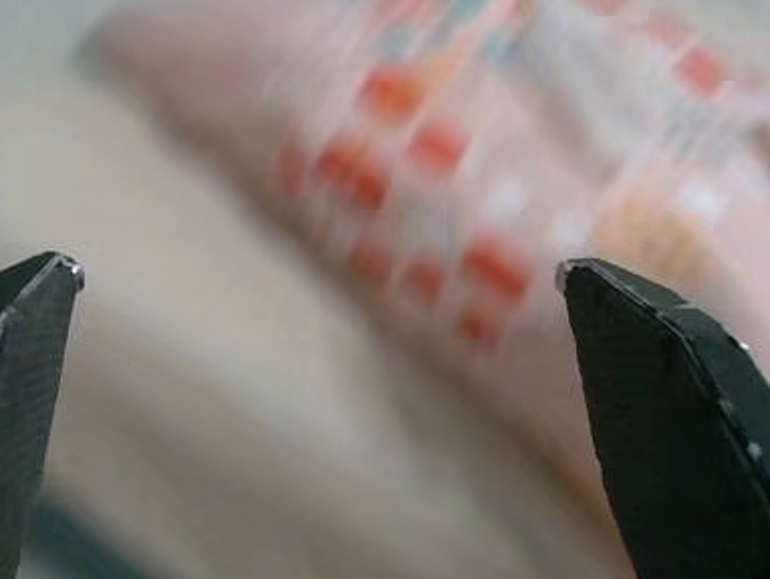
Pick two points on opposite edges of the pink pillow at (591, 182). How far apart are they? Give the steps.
Physical size ≈ 26.5 cm
Opposite edges: (437, 362), (708, 47)
Apparent size = √((708 − 437)² + (362 − 47)²) = 416 px
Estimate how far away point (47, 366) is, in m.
0.101
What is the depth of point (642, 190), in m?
0.436
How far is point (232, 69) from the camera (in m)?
0.539
